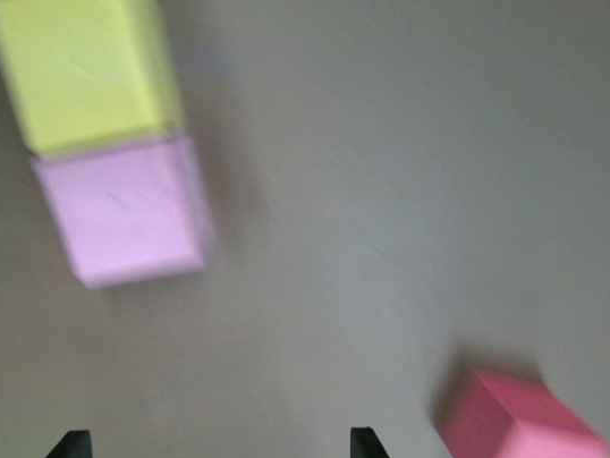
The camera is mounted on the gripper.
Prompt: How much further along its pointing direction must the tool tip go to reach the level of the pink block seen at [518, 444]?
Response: 8.2 centimeters from the fingertips.

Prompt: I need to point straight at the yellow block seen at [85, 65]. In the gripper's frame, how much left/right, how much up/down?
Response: In the gripper's frame, pointing the fingers straight at the yellow block seen at [85, 65] calls for a shift of 5.9 centimeters to the left and 14.5 centimeters up.

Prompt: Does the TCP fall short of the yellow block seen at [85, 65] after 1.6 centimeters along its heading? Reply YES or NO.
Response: YES

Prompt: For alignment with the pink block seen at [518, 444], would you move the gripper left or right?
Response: Right, no doubt.

